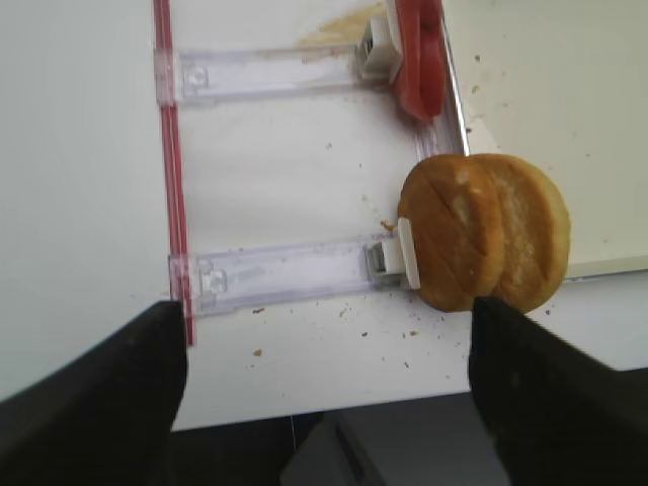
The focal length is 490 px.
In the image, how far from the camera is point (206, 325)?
30.3cm

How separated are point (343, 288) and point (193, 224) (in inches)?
4.02

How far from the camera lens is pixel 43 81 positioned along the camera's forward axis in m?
0.32

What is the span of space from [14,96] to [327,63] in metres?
0.20

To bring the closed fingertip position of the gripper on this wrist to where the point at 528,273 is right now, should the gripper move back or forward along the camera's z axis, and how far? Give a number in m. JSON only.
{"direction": "forward", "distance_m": 0.126}

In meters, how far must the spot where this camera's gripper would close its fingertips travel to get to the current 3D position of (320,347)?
0.19

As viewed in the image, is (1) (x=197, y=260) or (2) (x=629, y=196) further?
(2) (x=629, y=196)

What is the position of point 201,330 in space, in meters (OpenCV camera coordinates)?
(-0.075, 0.067, 0.302)

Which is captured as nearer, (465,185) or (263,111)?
(465,185)

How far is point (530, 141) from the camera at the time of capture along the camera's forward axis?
1.114ft

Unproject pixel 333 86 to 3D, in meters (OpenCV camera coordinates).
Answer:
(0.006, -0.090, 0.336)

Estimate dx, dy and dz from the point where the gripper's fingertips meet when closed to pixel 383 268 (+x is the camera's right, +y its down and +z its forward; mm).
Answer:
(32, 0, 159)

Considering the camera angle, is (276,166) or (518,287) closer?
(518,287)

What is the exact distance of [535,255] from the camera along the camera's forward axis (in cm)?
24.4

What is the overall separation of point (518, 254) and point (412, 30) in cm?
13.9

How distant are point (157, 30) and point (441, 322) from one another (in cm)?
26.7

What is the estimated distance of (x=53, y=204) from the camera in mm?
305

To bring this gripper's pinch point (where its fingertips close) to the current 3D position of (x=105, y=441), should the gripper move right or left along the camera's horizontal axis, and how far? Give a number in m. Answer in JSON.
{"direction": "left", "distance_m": 0.036}

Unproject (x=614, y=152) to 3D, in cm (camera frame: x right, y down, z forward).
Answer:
(19.8, -4.6, 34.3)

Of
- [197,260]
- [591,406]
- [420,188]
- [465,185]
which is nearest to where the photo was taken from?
[591,406]

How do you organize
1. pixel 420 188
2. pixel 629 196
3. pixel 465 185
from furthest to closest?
pixel 629 196
pixel 420 188
pixel 465 185

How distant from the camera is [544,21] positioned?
14.06 inches

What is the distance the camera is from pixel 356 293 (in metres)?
0.31

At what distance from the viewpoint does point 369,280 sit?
31.3 cm

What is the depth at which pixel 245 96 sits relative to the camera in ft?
1.08

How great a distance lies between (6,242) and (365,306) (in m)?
0.22

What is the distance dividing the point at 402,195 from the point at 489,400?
7.93 inches
